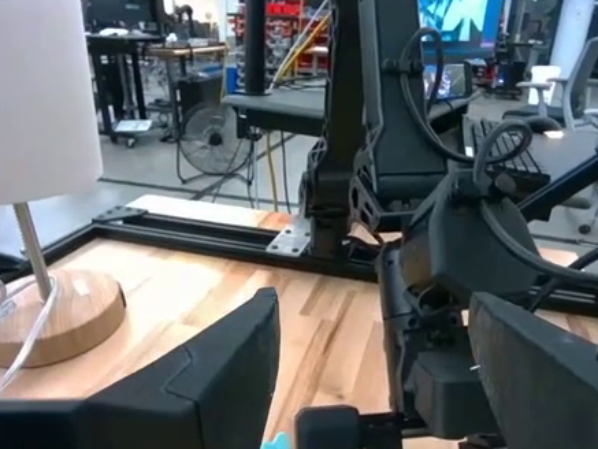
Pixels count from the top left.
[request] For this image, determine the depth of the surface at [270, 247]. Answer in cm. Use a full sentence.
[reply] Along the camera's viewing axis, the surface at [270, 247] is 65.1 cm out.
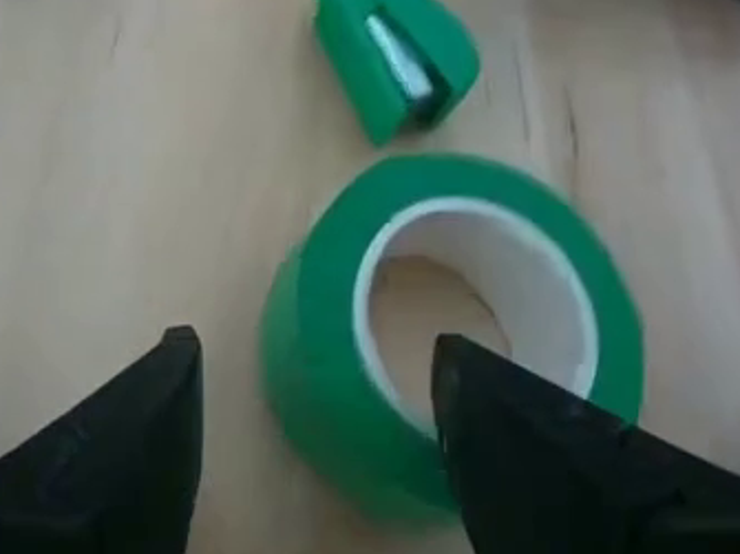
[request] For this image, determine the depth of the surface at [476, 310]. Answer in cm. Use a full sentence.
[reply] Along the camera's viewing axis, the surface at [476, 310] is 15.1 cm out.
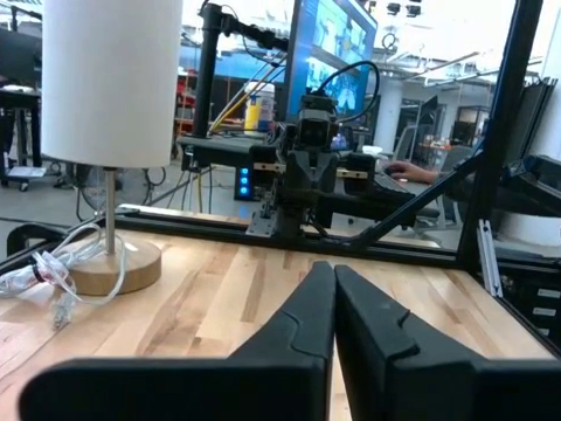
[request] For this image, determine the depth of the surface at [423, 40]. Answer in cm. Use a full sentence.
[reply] Along the camera's viewing axis, the surface at [423, 40] is 459.1 cm out.
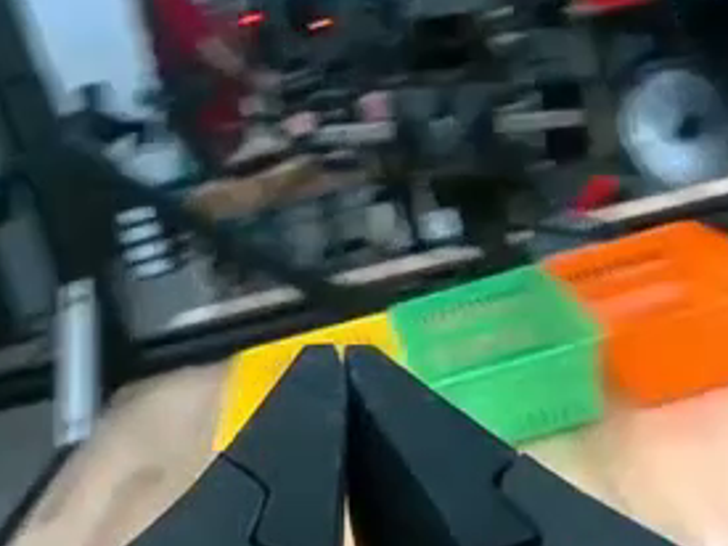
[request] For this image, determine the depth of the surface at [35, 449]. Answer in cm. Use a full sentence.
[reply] Along the camera's viewing axis, the surface at [35, 449] is 69.6 cm out.
